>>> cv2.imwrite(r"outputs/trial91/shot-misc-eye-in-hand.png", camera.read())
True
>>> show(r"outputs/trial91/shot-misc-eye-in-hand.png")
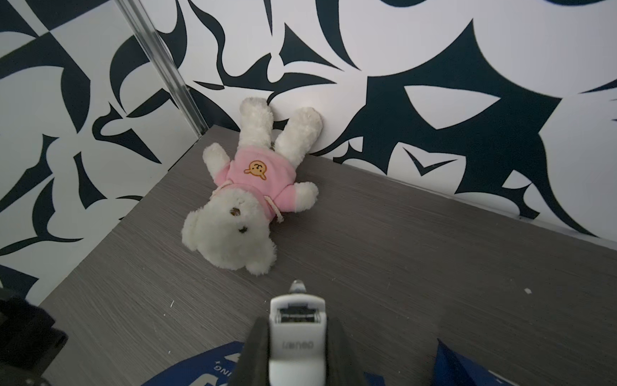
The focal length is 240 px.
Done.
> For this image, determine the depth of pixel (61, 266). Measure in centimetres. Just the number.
51
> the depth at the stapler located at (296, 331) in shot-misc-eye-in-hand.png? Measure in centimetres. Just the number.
8
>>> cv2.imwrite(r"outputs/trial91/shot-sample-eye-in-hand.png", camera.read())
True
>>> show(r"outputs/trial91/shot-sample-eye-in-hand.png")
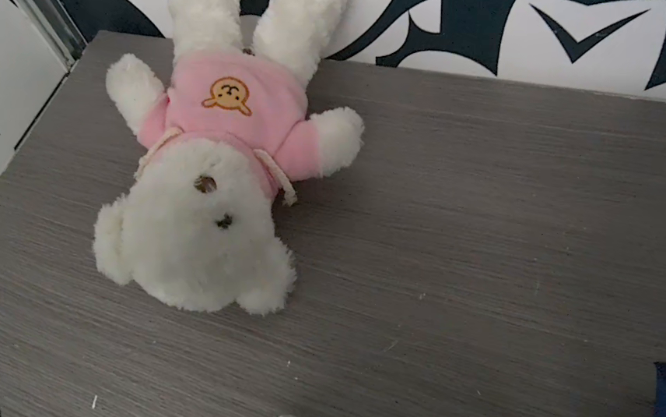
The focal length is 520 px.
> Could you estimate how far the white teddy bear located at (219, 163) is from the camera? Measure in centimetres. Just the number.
37
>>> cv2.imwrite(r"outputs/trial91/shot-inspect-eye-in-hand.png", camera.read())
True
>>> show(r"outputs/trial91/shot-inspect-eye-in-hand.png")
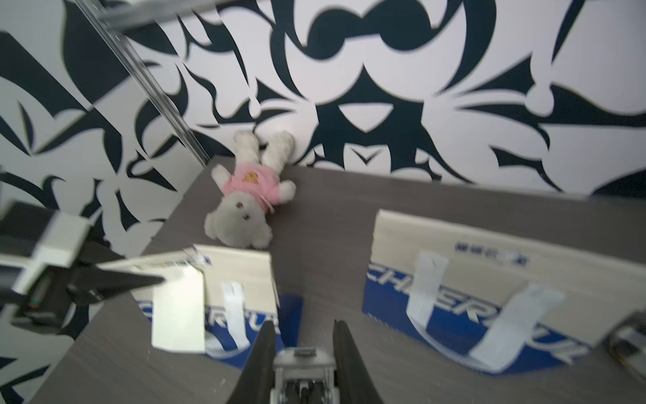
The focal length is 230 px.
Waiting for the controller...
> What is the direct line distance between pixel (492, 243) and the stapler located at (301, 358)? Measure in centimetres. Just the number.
18
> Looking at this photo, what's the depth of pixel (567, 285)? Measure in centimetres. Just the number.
17
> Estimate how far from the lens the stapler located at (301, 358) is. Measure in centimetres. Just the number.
7
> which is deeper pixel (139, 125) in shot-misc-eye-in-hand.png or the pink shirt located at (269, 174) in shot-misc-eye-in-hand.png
pixel (139, 125) in shot-misc-eye-in-hand.png
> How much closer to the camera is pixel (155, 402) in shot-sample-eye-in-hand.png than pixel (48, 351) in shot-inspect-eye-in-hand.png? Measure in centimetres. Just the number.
13
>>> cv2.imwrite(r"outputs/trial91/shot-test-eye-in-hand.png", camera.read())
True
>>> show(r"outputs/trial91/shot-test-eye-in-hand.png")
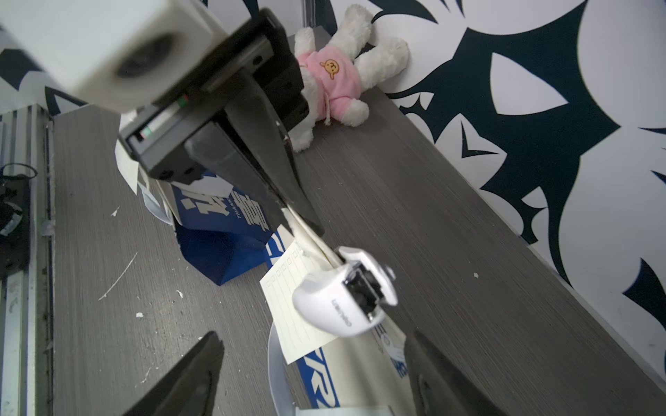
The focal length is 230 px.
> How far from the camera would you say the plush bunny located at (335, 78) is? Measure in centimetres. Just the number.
45
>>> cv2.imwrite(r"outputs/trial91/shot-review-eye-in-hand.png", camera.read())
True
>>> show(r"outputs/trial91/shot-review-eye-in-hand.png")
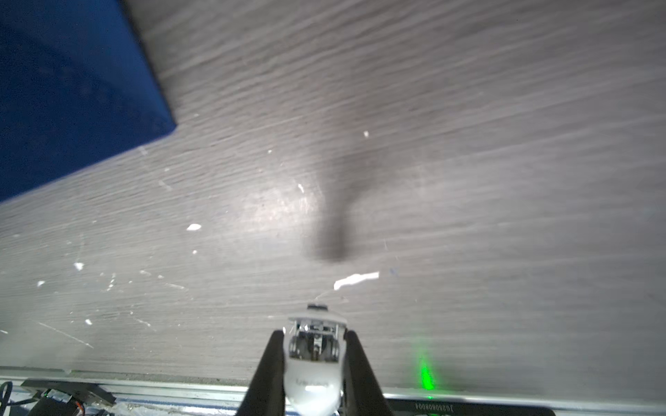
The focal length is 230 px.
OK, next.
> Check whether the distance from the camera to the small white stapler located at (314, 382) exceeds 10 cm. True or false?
false
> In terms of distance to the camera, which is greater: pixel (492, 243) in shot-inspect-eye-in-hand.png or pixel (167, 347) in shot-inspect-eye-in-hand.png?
pixel (167, 347) in shot-inspect-eye-in-hand.png
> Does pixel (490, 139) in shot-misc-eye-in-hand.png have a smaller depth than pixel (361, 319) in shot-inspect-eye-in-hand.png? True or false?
true
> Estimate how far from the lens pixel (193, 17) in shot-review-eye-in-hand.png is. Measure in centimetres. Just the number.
9
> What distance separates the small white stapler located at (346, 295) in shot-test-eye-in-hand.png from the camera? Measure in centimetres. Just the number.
9
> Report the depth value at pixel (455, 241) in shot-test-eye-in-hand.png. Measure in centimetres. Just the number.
39
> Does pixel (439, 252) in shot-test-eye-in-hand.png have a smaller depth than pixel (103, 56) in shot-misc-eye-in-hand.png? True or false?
true
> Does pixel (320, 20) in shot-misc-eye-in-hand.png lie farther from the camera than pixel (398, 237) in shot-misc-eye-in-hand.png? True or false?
false
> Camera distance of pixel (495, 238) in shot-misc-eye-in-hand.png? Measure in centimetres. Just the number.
38
